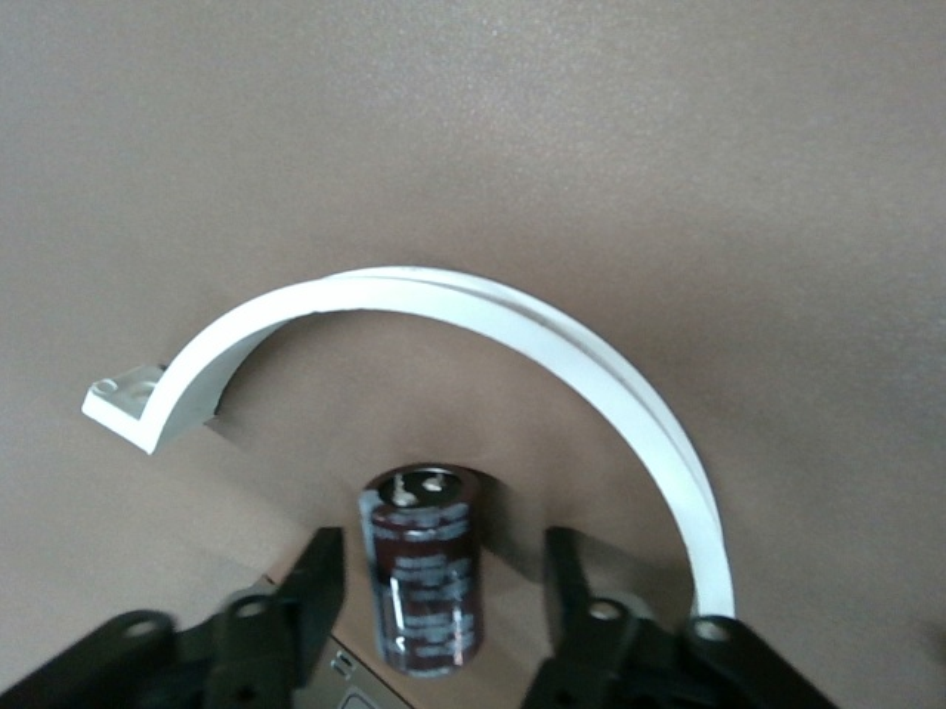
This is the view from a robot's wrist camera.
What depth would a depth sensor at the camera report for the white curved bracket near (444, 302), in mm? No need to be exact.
119 millimeters
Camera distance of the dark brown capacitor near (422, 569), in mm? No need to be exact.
133 millimeters
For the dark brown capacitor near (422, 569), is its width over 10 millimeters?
yes
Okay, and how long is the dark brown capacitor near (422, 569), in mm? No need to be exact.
51 millimeters
